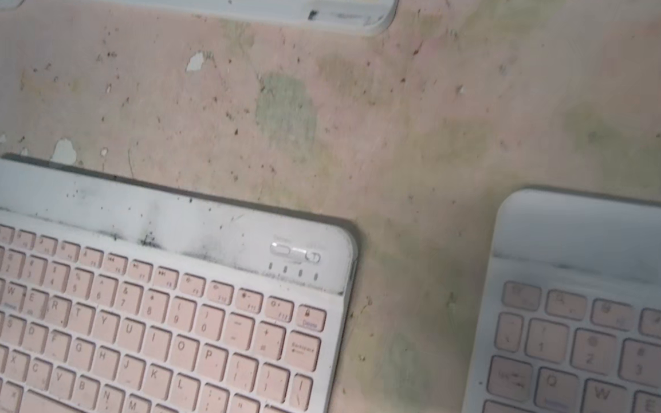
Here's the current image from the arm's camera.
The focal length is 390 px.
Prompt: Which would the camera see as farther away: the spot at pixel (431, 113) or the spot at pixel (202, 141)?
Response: The spot at pixel (202, 141).

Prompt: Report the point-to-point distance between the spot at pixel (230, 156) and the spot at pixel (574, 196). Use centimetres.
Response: 17 cm.

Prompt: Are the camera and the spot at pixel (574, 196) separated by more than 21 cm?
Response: Nope.

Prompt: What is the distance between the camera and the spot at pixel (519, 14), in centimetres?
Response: 18 cm.

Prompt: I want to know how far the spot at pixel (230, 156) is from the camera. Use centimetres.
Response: 22 cm.

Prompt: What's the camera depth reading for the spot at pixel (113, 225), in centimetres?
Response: 23 cm.

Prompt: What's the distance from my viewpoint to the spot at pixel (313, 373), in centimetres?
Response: 18 cm.

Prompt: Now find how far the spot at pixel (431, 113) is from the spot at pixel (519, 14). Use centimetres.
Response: 6 cm.

